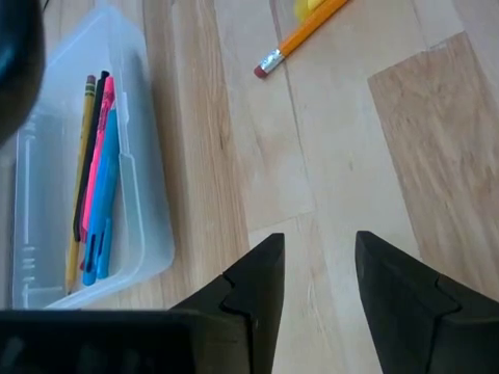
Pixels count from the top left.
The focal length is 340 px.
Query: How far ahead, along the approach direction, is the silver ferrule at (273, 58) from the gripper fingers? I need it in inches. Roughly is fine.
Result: 5 in
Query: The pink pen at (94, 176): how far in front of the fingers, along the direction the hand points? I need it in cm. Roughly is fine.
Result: 15 cm
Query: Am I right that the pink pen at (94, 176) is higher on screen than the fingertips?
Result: yes
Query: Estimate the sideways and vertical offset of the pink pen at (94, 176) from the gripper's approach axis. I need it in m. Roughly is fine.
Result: left by 0.16 m, then down by 0.02 m
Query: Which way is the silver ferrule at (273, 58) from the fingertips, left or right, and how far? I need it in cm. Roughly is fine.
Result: left by 2 cm
